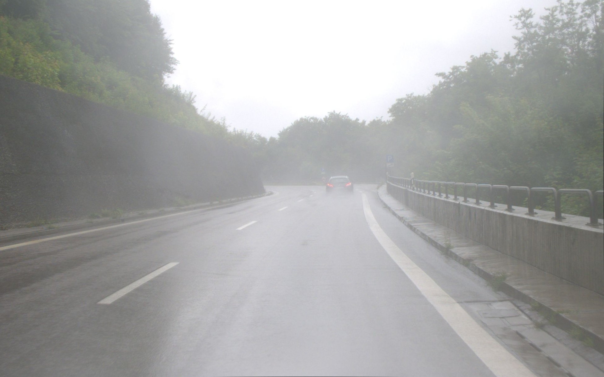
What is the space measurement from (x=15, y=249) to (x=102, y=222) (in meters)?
10.8

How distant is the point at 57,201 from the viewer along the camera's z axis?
1258 inches

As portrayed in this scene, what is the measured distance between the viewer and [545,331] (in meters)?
10.5

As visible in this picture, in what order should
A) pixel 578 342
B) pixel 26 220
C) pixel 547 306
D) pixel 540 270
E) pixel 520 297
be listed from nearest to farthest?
pixel 578 342, pixel 547 306, pixel 520 297, pixel 540 270, pixel 26 220

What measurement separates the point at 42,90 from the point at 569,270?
24887mm

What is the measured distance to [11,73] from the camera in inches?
1352

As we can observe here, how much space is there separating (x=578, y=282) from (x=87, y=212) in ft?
78.6

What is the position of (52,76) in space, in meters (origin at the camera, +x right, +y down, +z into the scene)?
(-8.93, -3.90, 38.88)

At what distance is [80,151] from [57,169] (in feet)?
12.8

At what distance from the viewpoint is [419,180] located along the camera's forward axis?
133 feet

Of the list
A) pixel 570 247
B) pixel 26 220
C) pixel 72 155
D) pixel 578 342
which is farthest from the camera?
pixel 72 155

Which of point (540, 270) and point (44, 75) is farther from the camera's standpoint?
point (44, 75)

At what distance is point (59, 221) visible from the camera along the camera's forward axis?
3110 cm

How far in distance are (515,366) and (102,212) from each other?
95.3ft

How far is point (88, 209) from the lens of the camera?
116ft

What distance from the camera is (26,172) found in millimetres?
30178

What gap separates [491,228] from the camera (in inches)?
797

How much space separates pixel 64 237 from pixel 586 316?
59.9ft

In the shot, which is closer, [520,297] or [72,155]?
[520,297]

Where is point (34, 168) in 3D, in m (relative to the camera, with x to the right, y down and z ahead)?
(-7.62, -0.45, 30.93)

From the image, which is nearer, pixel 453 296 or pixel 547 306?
pixel 547 306

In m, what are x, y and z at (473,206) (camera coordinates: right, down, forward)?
(3.73, 0.47, 23.17)

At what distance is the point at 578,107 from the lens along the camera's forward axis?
203ft
